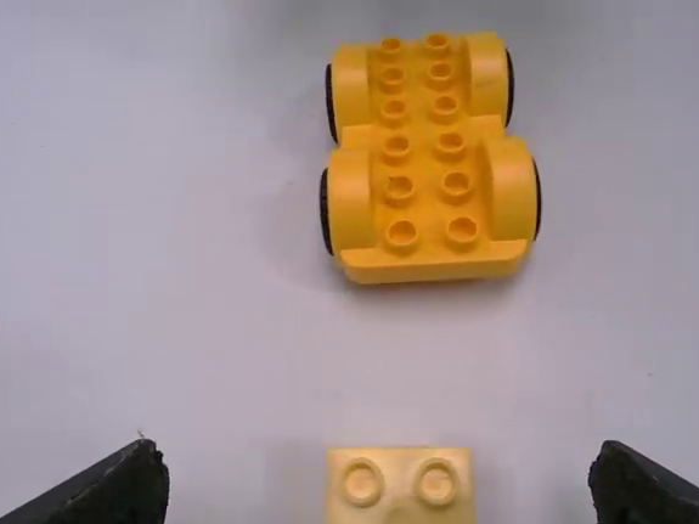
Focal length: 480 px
(1) How far is the pale yellow block from the fingertips, broken down into sideways, up-down and forward-back? (Unit: metres) Reply in plain English.
Solution: Approximately 0.005 m to the right, 0.011 m down and 0.003 m back.
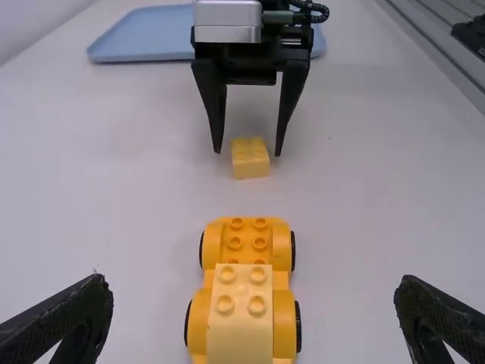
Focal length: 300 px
(2) How far is the pale yellow block at pixel (241, 311) from the fingertips, broken down into sideways, up-down and forward-back? (Unit: metres) Reply in plain English.
Solution: Approximately 0.004 m to the left, 0.047 m down and 0.033 m forward.
